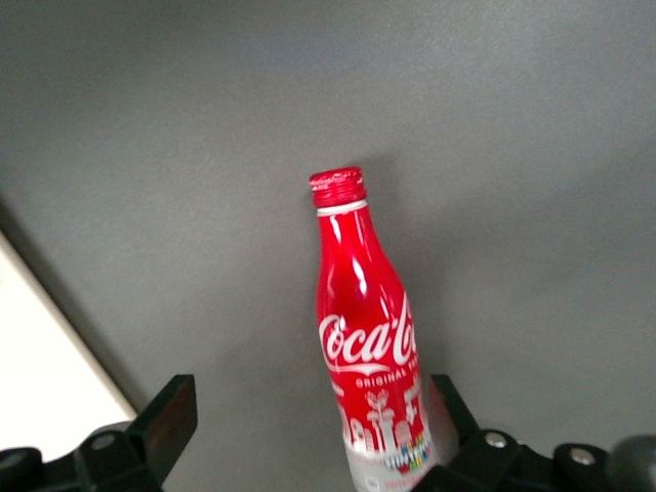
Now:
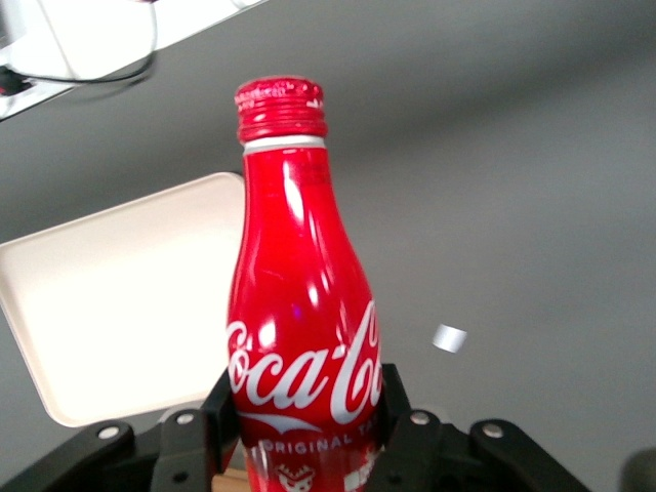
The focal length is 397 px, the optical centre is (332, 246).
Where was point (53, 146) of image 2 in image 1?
out of view
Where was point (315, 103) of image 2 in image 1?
moved
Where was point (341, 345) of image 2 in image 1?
moved
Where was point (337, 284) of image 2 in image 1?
moved
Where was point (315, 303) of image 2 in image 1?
moved
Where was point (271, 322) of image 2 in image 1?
moved
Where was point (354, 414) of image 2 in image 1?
moved
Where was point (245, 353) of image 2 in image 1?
moved
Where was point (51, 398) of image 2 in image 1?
out of view
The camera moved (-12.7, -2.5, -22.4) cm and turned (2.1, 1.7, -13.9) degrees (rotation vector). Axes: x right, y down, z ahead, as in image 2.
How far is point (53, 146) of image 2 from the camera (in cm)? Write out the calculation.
In image 1: out of view, so can't triangulate
Depth ~ 48.7 cm
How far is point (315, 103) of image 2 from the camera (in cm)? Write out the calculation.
In image 1: it moved, so can't triangulate
Depth ~ 11.7 cm
